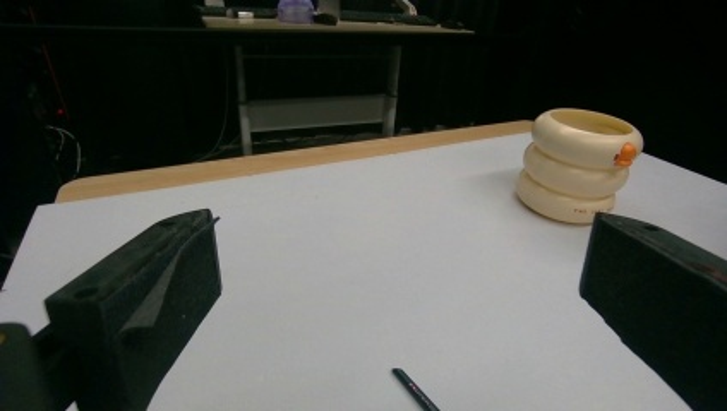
When you look at this photo, can you tell me which of the two, the surface at (390,355) or the surface at (300,192), is positioned farther away from the camera that took it? Tell me briefly. -> The surface at (300,192) is deeper.
Out of the surface at (23,298) and the surface at (110,201), which is closer in? Tell me briefly. -> The surface at (23,298) is nearer.
what is distance of the surface at (395,305) to the camera
Answer in mm. Tell me briefly. -> Around 283 mm.
Give the depth of the surface at (378,307) relative to the camera. Answer in mm. Tell me briefly. -> Approximately 281 mm.
distance camera the surface at (360,249)
Answer in mm. Tell me briefly. -> It's roughly 338 mm from the lens.
Please estimate how far the surface at (378,307) lies from the surface at (23,298). Answer in mm. Tell me briefly. -> I get 254 mm.
Checking: how far is the surface at (300,192) from the surface at (390,355)? Answer in mm. Tell me briefly. -> Best guess: 225 mm.
